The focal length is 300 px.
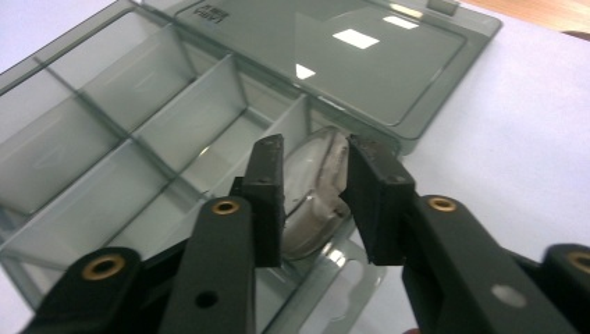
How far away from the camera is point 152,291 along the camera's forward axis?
6.3 cm

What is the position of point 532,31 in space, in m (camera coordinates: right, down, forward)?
(0.161, -0.092, 0.203)

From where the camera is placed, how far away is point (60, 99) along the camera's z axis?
188mm

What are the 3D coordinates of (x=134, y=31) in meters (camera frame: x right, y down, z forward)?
(-0.106, -0.090, 0.199)

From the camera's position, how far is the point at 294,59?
20.5cm

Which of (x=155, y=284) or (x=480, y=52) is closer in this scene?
(x=155, y=284)

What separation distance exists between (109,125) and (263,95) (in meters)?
0.091

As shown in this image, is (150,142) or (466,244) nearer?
(466,244)

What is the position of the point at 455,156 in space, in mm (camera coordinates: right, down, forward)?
(87, -6, 163)

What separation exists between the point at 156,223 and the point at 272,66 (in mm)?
120

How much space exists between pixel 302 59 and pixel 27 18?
24.9cm

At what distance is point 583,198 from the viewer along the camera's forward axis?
14.6 cm

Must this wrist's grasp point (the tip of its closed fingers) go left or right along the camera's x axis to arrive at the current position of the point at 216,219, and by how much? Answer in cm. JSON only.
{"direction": "left", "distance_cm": 2.6}

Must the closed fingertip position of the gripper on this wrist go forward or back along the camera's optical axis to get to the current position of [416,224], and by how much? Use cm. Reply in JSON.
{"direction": "back", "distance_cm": 4.3}

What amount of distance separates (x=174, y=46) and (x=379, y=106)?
127 mm

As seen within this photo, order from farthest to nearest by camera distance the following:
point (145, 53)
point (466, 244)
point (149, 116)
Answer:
point (149, 116)
point (145, 53)
point (466, 244)

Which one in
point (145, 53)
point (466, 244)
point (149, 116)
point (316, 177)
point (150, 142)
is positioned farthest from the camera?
point (149, 116)

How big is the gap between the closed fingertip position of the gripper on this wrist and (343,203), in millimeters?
12

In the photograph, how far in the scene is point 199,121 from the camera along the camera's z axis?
161 mm

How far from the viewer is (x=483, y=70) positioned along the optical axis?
0.190 metres

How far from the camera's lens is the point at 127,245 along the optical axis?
0.152 meters

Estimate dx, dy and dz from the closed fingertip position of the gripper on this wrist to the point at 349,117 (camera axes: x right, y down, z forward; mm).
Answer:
(14, -27, 11)

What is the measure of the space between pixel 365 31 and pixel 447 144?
0.103m

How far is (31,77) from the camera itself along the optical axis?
170 millimetres

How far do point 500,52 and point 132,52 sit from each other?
0.225m

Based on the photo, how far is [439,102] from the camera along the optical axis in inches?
6.99

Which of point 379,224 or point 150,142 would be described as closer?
point 379,224
